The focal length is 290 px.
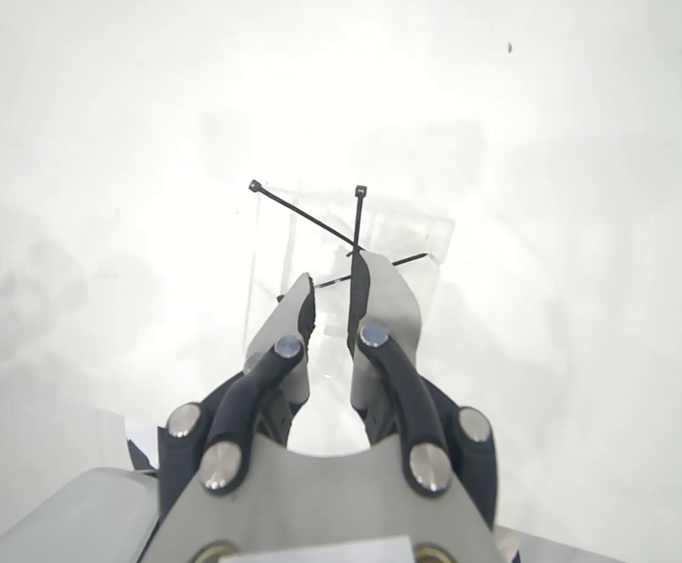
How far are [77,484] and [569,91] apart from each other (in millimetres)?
669

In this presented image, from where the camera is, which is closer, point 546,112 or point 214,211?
point 546,112

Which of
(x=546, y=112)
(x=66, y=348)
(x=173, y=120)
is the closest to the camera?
(x=546, y=112)

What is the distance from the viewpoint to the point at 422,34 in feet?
0.453

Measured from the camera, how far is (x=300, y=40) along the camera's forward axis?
5.82 inches

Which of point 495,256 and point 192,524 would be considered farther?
point 495,256

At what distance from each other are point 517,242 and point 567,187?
1.35 inches

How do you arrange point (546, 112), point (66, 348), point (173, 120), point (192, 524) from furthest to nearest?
point (66, 348) → point (173, 120) → point (546, 112) → point (192, 524)

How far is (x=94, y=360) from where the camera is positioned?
229 millimetres

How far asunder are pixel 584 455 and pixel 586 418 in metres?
0.026

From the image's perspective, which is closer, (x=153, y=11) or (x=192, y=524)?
(x=192, y=524)

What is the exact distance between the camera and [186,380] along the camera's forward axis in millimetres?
215

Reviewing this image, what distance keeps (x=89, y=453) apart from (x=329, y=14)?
206.5 centimetres

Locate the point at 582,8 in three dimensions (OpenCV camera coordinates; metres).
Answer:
(0.110, -0.125, 0.125)

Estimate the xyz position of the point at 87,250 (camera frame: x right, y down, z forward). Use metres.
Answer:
(-0.199, -0.025, 0.205)

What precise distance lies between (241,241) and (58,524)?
18.23 inches

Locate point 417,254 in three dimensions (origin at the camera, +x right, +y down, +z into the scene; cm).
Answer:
(4.6, -1.6, 16.3)

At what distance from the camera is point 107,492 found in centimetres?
36.8

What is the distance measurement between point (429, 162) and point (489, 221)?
4.7cm

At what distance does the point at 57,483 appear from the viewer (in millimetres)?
1475

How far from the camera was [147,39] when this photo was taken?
0.161 meters

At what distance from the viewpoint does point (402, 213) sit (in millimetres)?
159

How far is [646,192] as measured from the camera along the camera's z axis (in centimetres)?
13.7
